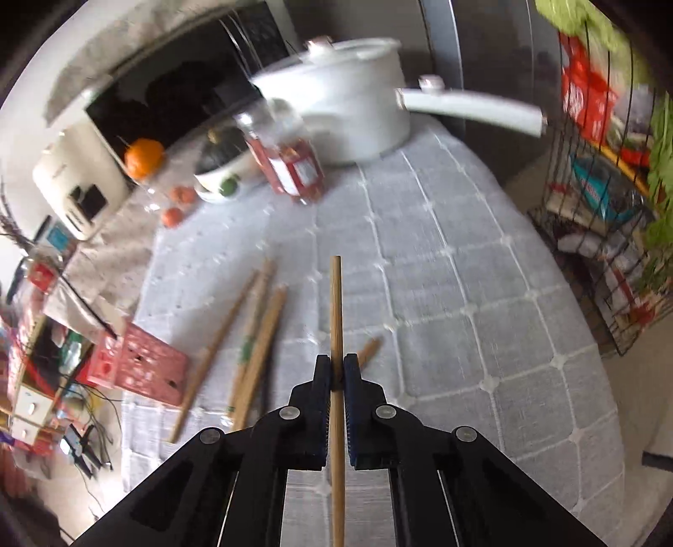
> Which lies at a shorter distance from the camera: the surface at (305, 179) or the worktop at (483, 294)?
The worktop at (483, 294)
> I want to know how far the surface at (447, 439) is from the camera. [mm] A rough figure will do. Write numbers in words.
Sixty-two millimetres
> Quick one: the surface at (485, 136) nearer the lens than the surface at (450, 287)? Answer yes or no.
No
> Estimate, in the real 3D scene, the distance from the pink basket at (143, 366) to the worktop at (483, 294). [mm] A rough figure will do. Write numbers in words.
Three hundred forty-four millimetres
> Tell me how far into the scene the surface at (266, 163) sits, measured from the camera. [mm] A rough figure will do. Write numbers in words.
Three hundred twenty-two millimetres
> How far is the pink basket at (143, 366) from me, looking through this camera? [mm] A rough figure will do. Write numbers in words.
Two hundred three millimetres
